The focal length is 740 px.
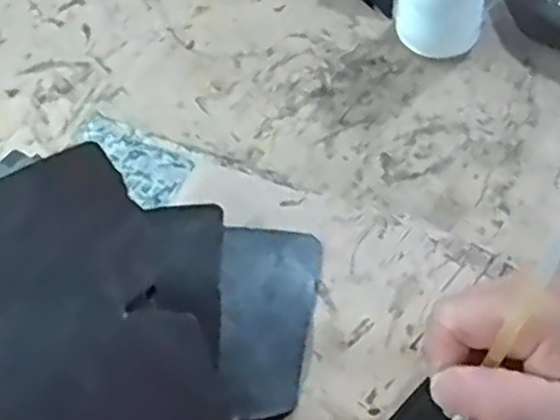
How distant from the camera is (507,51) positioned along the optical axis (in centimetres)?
48.2

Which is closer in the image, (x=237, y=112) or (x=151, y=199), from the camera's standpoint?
(x=151, y=199)

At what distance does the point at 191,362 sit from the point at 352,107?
0.20 m

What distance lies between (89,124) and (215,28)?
0.387 ft

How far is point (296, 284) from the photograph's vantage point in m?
0.39

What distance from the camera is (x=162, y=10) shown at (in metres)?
0.54

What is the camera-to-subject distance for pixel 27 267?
34.2cm

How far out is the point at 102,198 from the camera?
37.1 centimetres

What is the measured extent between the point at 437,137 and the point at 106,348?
0.768 ft

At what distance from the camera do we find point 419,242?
39.6 centimetres

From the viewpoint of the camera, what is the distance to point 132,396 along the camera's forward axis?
1.083 feet

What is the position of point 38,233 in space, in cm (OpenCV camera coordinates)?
(-10.8, 0.9, 35.1)

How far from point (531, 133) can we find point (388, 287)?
0.15 metres

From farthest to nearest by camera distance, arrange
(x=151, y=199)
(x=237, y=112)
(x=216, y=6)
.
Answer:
1. (x=216, y=6)
2. (x=237, y=112)
3. (x=151, y=199)

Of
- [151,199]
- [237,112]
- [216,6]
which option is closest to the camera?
[151,199]

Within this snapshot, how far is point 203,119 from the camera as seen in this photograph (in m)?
0.48

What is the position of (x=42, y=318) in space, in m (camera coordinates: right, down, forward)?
(-0.100, 0.045, 0.334)

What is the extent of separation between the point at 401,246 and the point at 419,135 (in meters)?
0.09

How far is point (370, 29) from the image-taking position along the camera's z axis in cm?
50.7

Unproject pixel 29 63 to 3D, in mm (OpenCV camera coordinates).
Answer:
(-171, -103, 522)

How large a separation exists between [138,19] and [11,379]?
0.973 feet

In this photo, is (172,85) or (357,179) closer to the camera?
(357,179)
